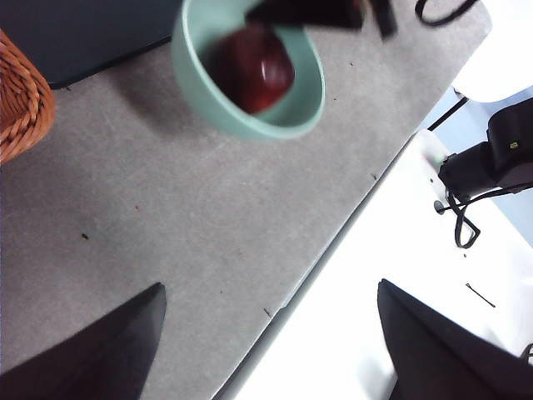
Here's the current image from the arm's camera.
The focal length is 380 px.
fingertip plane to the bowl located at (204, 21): 211 millimeters
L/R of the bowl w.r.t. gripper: Left
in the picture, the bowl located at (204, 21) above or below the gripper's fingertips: Above
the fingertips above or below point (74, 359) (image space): Above
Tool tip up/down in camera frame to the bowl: Up
